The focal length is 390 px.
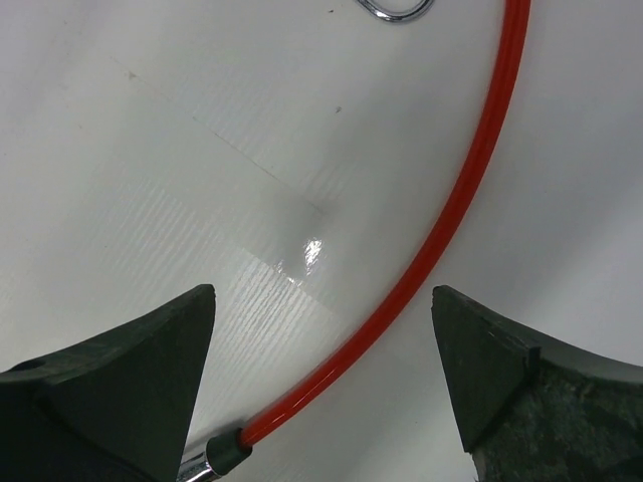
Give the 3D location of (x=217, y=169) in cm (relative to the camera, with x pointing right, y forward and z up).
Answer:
(-6.7, 24.4, 4.8)

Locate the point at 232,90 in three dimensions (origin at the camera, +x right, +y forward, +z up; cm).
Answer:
(-5.6, 23.7, 9.4)

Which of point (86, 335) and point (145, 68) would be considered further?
point (86, 335)

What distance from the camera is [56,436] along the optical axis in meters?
0.06

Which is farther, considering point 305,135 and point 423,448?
point 423,448

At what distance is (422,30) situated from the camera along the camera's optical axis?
22.3 cm

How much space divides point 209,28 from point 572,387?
252 mm

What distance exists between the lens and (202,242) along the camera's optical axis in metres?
0.25

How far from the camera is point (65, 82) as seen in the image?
244 millimetres

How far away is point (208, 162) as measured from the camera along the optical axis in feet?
0.80

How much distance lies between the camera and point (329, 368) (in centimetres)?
25.2

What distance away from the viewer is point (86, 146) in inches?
9.80

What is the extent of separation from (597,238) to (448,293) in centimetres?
16.1

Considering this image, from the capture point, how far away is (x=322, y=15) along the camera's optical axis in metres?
0.23

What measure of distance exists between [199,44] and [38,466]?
23.4 cm

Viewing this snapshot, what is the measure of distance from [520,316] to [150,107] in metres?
0.26

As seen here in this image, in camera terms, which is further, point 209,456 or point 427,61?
point 209,456

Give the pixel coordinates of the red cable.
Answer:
(457, 216)
